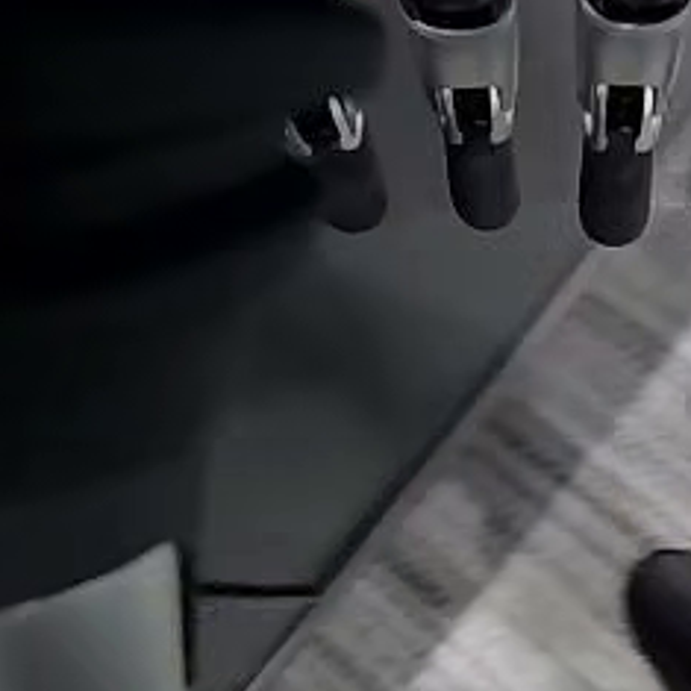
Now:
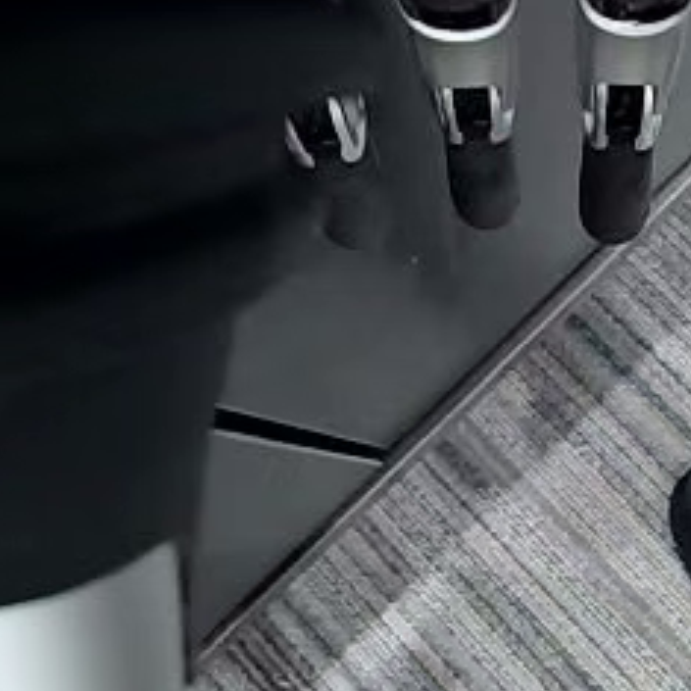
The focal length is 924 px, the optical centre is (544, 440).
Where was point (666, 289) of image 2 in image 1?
[590, 399]
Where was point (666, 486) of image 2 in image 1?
[617, 583]
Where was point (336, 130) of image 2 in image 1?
on the gripper
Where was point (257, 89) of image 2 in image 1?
on the gripper
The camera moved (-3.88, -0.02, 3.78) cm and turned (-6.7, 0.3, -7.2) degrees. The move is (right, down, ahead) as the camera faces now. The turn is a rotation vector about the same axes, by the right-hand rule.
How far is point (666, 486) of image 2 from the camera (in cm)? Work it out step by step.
Same point in image 1: (617, 583)
Lens distortion: small
Without the rotation = (617, 583) rotated by (6.7, -0.3, 7.2) degrees = (600, 482)
Shift in x = 600 − 666 = -66 px
Pixels from centre = 600 − 544 = 56 px
Depth = (focal length × move right − pixels from centre × move ahead) ÷ shift = (924 × (-3.88) − 56 × 3.78) ÷ (-66) = (-3585.12 − 211.68) ÷ (-66) = -3796.8 ÷ (-66) = 57.5 cm
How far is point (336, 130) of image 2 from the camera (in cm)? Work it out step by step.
Same point in image 1: it moves with the camera, so can't triangulate
Depth ≈ 15.2 cm
